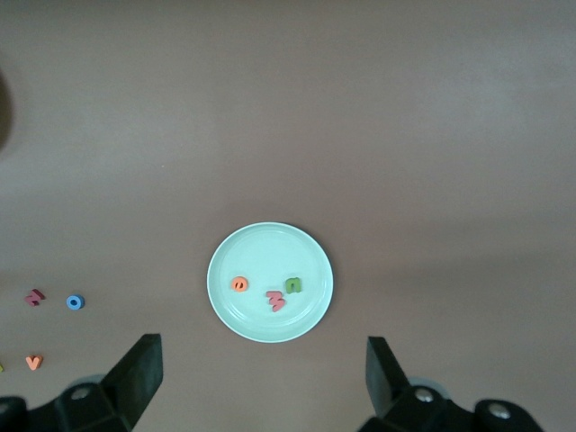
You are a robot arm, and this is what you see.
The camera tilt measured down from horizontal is 81°.
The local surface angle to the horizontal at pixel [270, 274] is 0°.
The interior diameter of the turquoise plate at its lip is 188 mm.
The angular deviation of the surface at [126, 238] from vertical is 90°.
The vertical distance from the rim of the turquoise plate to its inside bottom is 19 mm.
